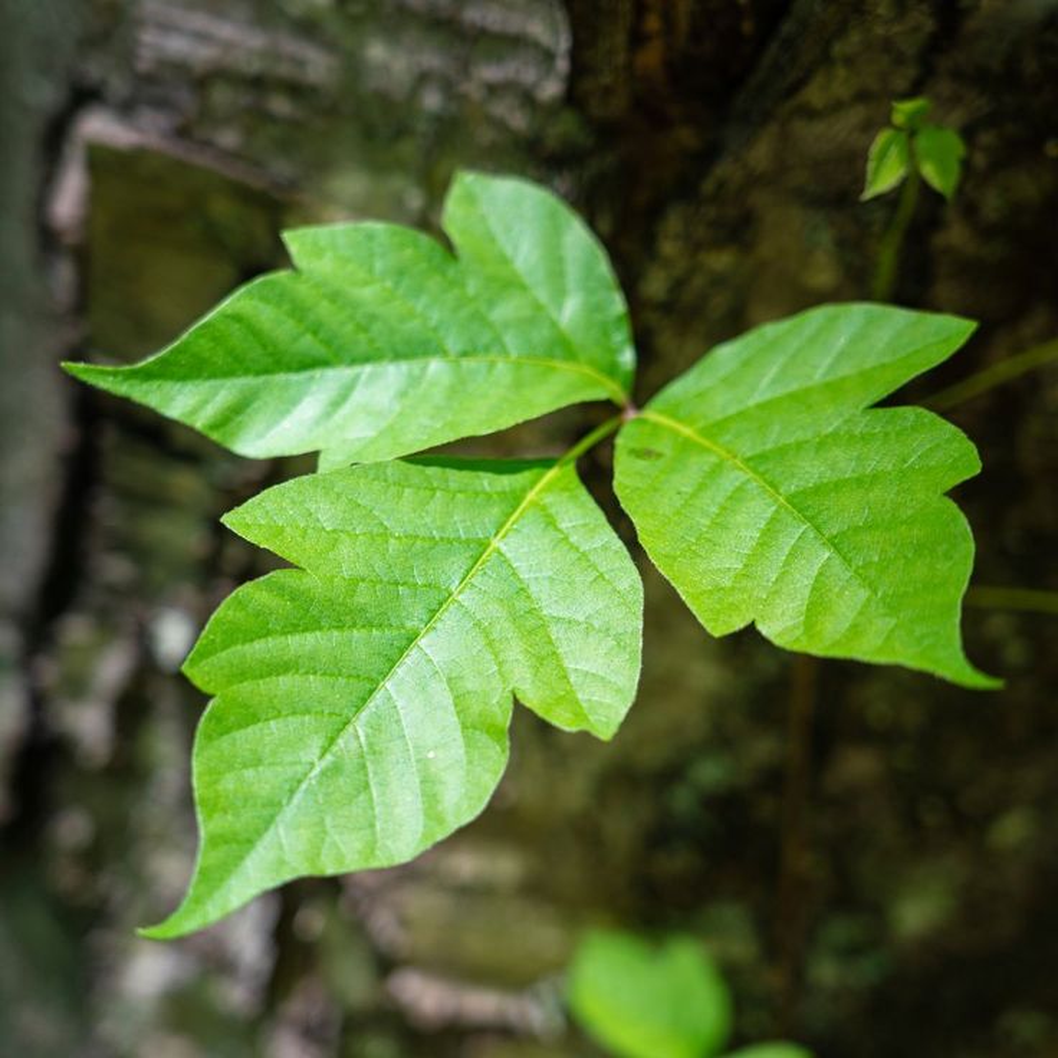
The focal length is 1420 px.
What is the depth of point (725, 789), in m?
0.295
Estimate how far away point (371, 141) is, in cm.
24.1
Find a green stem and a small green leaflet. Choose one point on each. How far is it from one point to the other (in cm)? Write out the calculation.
Green stem: at (894, 240), depth ~ 22.4 cm
Small green leaflet: at (401, 332), depth ~ 20.0 cm
Difference in the image plane ~ 7.8 cm
Depth difference = 22.4 - 20.0 = 2.4 cm
Straight-line distance = sqrt(difference in the image plane**2 + depth difference**2) = sqrt(7.8**2 + 2.4**2) = 8.2 cm
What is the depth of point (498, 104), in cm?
23.2
